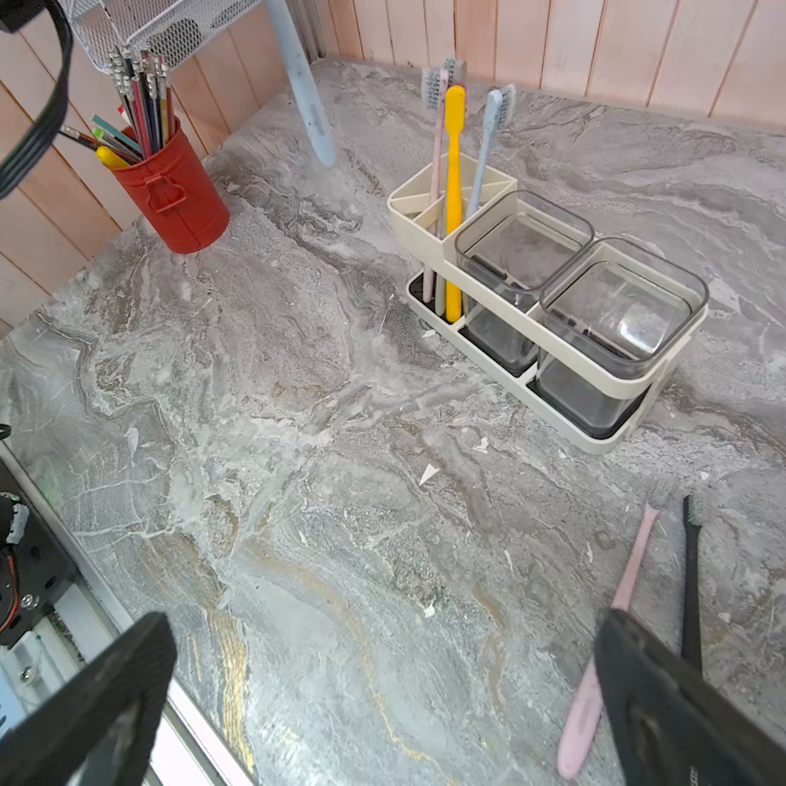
> Would lining up on the toothbrush holder at [547, 319] mean heading right? Yes or no?
yes
> How far must the jaws travel forward to reach the level of the toothbrush holder at [547, 319]?
It's 8.6 inches.
